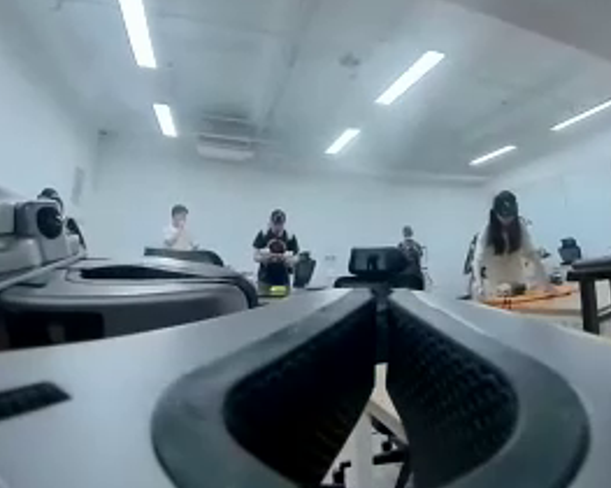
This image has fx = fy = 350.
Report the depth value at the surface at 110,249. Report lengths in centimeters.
About 649 centimeters
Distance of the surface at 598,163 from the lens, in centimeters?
About 461 centimeters
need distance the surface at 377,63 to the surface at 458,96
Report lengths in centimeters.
About 177 centimeters
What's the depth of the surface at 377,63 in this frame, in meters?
About 4.19 meters
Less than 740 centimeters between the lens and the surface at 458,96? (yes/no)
Yes
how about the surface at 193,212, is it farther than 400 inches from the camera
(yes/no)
No
